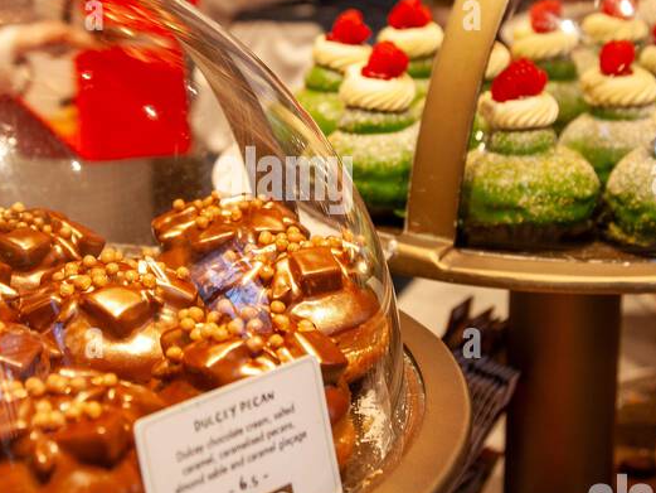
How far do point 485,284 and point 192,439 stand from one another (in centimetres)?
64

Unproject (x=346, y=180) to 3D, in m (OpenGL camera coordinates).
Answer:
(0.02, 0.07, -1.47)

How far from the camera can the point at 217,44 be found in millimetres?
1422

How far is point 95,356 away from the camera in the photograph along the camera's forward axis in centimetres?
115

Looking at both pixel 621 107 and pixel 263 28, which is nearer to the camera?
pixel 621 107

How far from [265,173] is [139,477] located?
1.48ft

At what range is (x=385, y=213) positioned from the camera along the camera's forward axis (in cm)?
180

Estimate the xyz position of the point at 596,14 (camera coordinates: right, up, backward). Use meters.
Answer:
(0.42, 0.36, -2.13)

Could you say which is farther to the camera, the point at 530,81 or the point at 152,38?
the point at 530,81

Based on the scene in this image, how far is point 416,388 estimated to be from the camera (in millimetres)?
1327

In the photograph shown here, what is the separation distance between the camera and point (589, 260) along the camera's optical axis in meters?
1.68

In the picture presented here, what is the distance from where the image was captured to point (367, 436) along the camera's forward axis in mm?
1238

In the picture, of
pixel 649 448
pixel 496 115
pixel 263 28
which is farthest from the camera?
pixel 263 28

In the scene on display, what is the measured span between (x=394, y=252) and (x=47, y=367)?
1.95 feet

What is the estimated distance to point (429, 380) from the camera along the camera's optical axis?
133 cm

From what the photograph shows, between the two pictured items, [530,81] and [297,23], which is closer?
[530,81]

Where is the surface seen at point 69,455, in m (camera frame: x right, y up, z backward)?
(-0.20, -0.16, -1.03)

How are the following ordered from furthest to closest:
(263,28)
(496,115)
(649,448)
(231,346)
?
(263,28), (649,448), (496,115), (231,346)

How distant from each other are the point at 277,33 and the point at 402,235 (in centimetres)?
164

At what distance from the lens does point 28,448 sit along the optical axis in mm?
1040

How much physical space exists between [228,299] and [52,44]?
357mm

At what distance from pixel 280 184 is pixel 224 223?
0.09 m

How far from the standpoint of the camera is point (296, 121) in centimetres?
145
